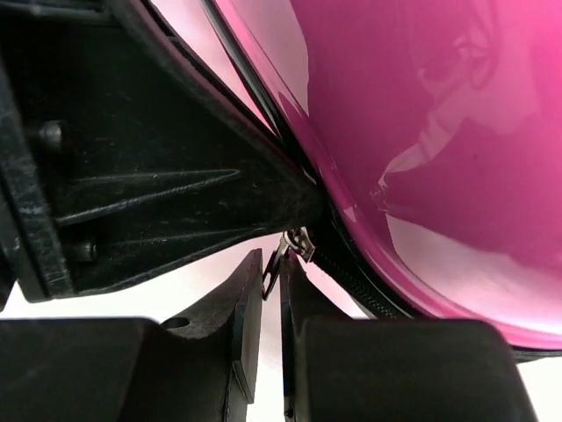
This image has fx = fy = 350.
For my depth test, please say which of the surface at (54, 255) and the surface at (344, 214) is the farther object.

The surface at (344, 214), it's more distant.

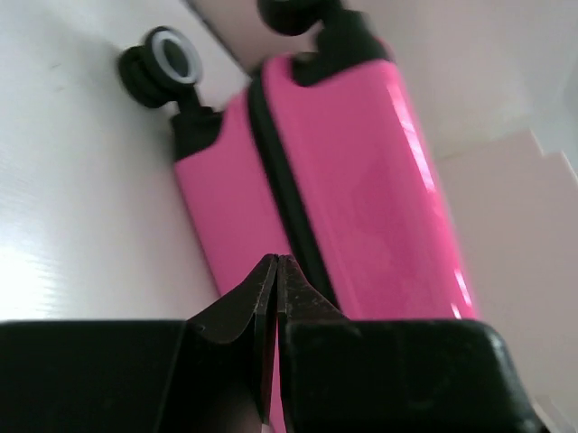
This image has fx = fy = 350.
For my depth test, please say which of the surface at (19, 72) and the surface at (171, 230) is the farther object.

The surface at (171, 230), it's more distant.

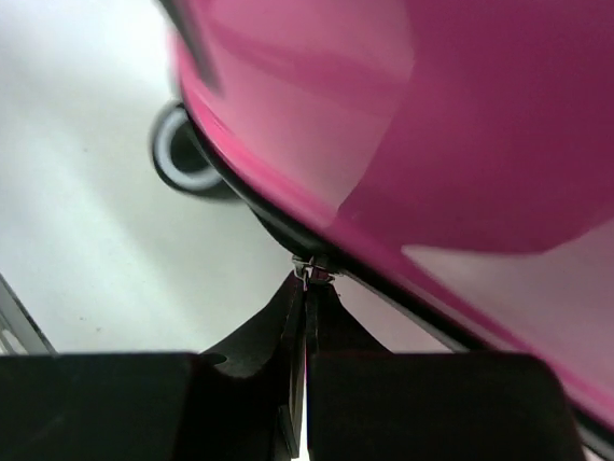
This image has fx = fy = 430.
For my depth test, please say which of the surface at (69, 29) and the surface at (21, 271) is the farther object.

The surface at (69, 29), it's more distant.

